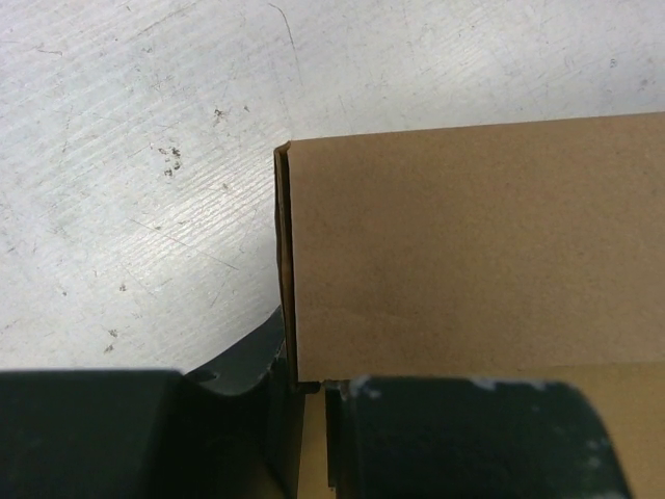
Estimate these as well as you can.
- lateral move to align with the plain brown cardboard paper box @ <497, 250>: 1.5 inches right
